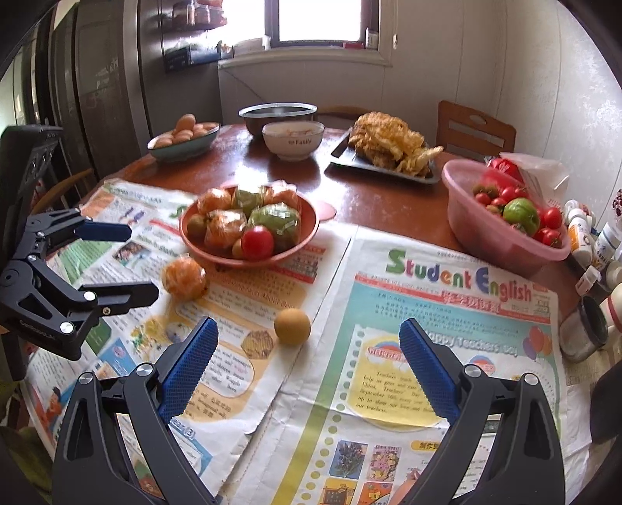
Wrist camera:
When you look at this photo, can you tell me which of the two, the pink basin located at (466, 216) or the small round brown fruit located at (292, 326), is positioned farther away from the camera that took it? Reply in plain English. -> The pink basin is deeper.
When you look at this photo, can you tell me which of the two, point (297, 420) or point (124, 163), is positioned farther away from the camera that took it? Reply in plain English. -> Point (124, 163) is deeper.
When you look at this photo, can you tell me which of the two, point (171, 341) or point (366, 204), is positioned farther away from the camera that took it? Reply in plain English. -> Point (366, 204) is deeper.
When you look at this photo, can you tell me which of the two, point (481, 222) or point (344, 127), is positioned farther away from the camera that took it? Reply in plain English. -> Point (344, 127) is deeper.
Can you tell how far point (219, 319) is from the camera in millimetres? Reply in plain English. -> 180 mm or so.
